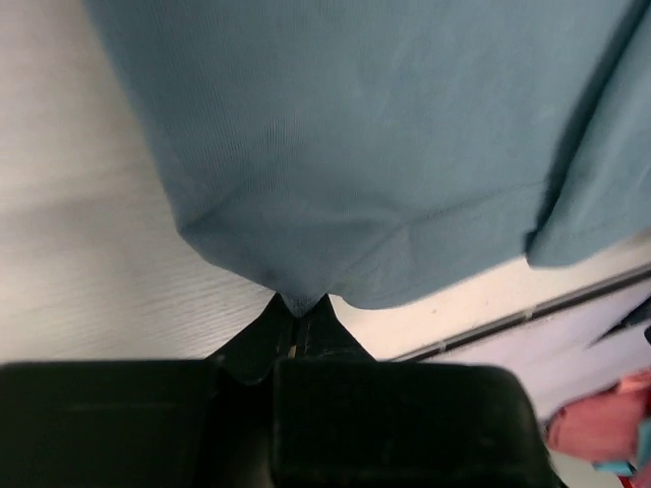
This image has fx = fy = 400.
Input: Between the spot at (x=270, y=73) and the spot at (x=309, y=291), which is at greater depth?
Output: The spot at (x=309, y=291).
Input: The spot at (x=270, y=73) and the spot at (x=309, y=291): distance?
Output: 6.9 cm.
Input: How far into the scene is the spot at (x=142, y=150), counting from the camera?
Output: 9.6 cm.
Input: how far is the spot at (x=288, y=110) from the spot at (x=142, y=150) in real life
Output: 3.7 cm.
